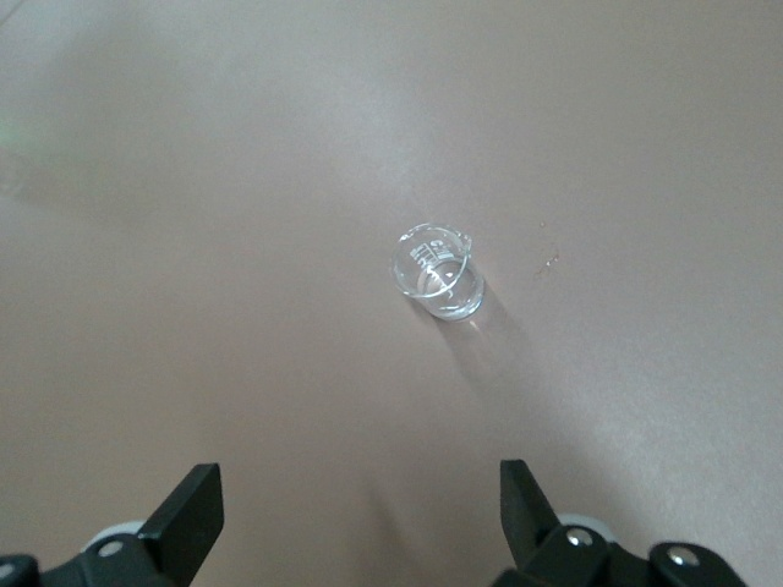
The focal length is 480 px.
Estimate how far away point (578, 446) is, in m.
0.27
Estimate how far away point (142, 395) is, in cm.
40.5
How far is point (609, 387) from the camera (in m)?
0.27
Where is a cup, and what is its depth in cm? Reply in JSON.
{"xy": [433, 269], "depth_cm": 33.5}
